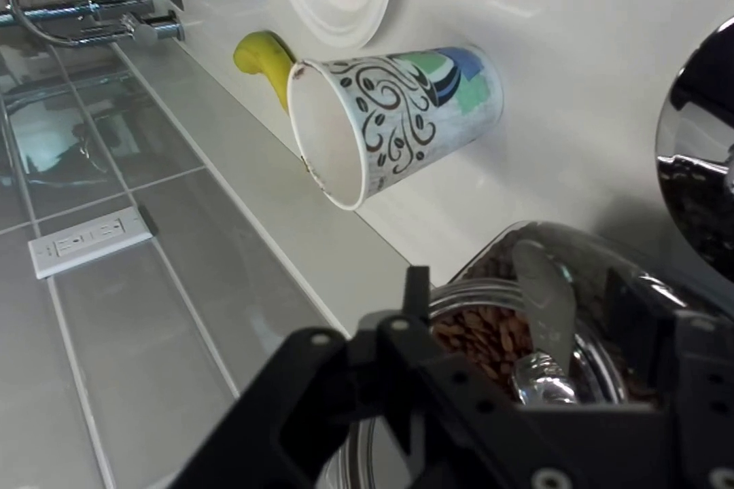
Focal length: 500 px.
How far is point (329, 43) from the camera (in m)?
0.441
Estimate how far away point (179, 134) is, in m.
0.737
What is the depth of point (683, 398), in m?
0.089
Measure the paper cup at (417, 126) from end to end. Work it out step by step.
Actual size: about 13.0 cm
Edge pixels: (296, 137), (497, 120)
Size in pixels = sqrt((497 - 296)^2 + (137 - 120)^2) = 202 px
